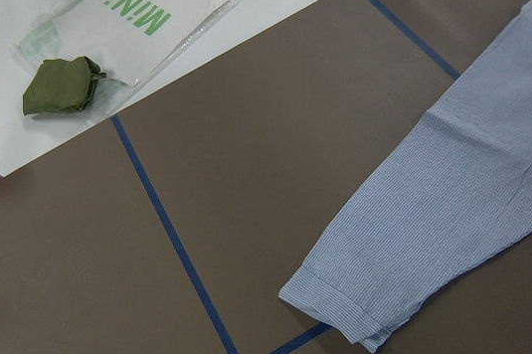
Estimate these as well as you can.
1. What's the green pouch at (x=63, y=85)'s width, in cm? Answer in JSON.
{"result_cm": 12.7}
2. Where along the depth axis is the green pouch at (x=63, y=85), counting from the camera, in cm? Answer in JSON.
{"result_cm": 79.0}
